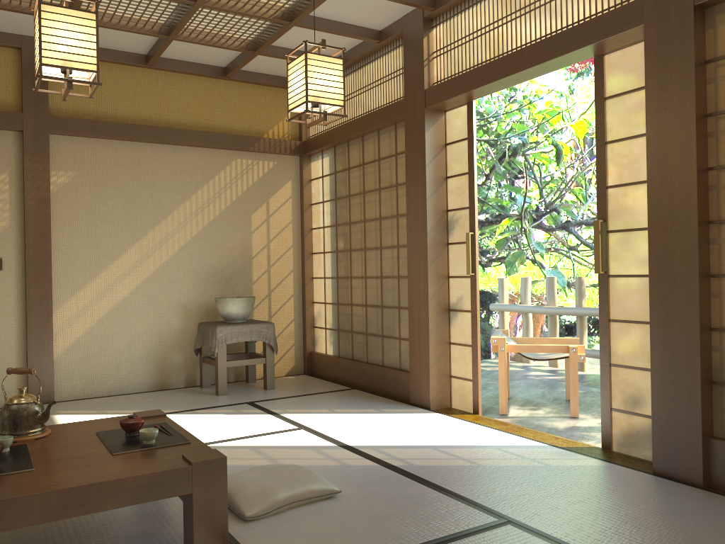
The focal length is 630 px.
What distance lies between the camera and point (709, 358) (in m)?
2.93

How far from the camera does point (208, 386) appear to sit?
5.70m

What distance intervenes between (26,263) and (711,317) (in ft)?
15.9

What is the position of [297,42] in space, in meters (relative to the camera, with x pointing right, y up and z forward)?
(-0.55, 1.96, 5.35)

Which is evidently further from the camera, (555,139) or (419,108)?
(555,139)

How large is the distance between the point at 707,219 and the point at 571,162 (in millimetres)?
7389

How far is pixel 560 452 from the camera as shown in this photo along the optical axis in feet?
11.4

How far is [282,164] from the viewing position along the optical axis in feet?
20.8

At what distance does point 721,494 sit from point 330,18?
4.04 meters

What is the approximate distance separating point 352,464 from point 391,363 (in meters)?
1.93

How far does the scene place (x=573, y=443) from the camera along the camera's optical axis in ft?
12.1

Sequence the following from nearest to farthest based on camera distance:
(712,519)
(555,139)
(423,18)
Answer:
(712,519)
(423,18)
(555,139)

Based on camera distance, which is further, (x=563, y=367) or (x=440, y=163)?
(x=563, y=367)

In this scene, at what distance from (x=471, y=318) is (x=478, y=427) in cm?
81

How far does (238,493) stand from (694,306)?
2.24m

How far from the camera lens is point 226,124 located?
6036 mm

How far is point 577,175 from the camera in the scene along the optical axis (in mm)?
9919

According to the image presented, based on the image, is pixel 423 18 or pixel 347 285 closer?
pixel 423 18

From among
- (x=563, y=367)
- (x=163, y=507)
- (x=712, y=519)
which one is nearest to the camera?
(x=712, y=519)

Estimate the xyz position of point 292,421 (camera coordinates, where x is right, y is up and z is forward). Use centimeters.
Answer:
(-48, -103, 432)

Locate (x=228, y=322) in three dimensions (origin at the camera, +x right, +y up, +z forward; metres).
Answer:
(-1.19, -0.45, 5.57)

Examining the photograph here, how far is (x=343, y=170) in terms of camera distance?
584 cm

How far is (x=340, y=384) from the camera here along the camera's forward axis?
5.70m
